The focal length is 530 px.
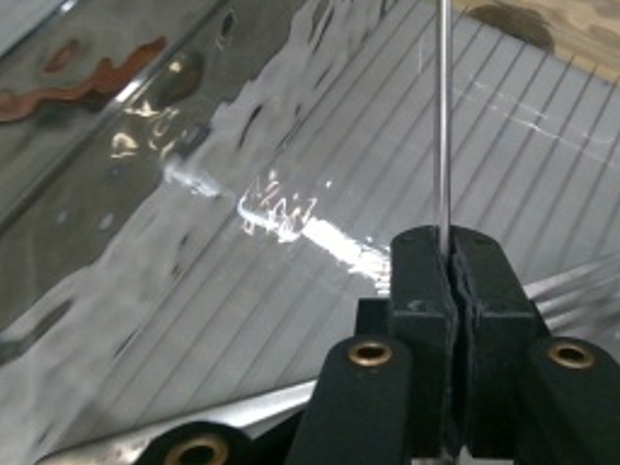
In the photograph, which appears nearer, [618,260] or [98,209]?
[98,209]

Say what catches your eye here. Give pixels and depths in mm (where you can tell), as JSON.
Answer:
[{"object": "silver spoon", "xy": [117, 461]}, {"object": "thin metal utensil", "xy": [444, 85]}, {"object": "silver fork", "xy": [601, 286], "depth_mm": 167}]

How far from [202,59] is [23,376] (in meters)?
0.095

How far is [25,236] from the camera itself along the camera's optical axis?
0.124 metres

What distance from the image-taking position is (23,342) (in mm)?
141

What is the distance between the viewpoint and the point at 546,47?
21.2 cm

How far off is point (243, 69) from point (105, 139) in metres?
0.049

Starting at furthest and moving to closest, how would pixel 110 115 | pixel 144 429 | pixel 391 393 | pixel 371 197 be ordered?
pixel 371 197, pixel 144 429, pixel 110 115, pixel 391 393

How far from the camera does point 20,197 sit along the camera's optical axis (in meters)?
0.119

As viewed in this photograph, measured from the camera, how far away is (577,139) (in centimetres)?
19.1

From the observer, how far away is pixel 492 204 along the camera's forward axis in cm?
18.4

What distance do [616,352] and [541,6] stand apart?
0.141 meters

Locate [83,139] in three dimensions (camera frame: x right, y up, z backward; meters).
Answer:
(-0.049, 0.021, -0.125)

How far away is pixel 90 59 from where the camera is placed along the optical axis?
0.151 m

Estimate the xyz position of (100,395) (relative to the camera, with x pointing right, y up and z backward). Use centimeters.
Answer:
(-6.4, -5.1, -17.5)

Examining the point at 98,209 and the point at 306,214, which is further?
the point at 306,214

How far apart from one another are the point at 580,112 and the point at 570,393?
6.74 inches

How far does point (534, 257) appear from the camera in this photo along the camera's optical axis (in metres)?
0.174
